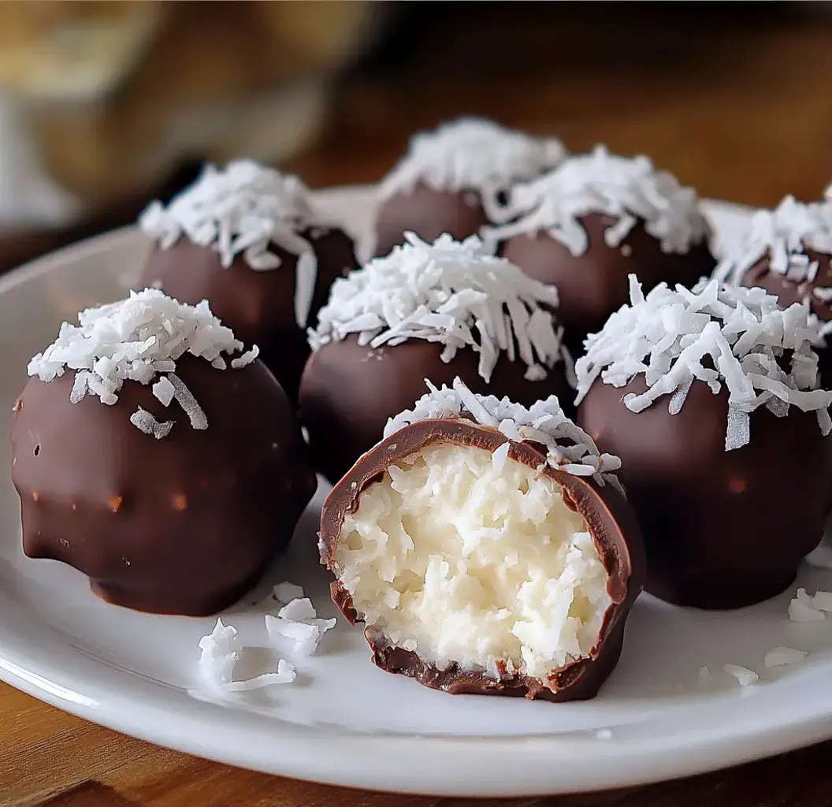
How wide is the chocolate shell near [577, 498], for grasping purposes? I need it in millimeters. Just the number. 33
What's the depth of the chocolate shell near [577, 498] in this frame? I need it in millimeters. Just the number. 182
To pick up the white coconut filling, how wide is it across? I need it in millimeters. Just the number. 29
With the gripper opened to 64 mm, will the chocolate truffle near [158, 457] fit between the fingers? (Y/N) Y.
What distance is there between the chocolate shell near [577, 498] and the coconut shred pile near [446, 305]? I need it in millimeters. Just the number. 38
